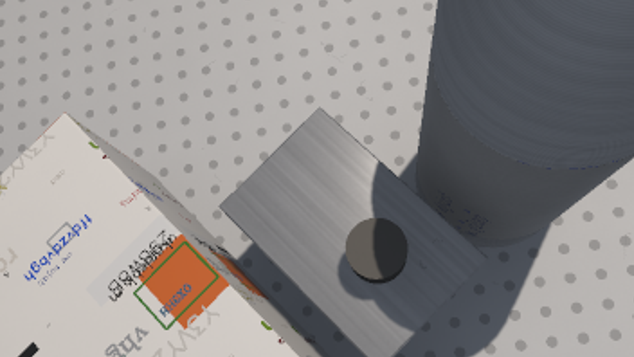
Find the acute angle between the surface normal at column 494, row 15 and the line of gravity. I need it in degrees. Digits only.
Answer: 68
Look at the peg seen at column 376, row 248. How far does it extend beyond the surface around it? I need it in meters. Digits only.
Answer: 0.011
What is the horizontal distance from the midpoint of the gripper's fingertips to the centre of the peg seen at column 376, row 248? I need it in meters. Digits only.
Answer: 0.043
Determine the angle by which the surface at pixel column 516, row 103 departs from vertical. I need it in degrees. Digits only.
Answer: 22
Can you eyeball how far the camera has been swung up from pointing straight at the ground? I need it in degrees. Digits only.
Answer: 18
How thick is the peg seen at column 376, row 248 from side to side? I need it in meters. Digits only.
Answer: 0.015
